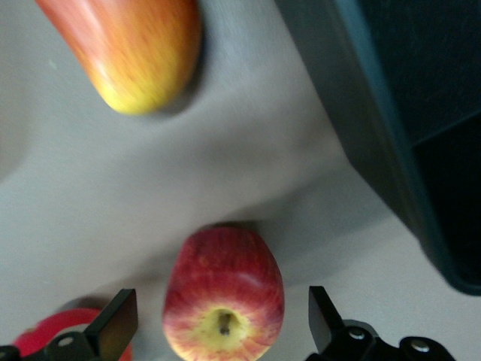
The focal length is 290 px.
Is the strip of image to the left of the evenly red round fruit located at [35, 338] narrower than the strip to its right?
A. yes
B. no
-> A
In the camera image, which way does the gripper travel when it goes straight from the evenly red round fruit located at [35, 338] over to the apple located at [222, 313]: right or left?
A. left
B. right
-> B
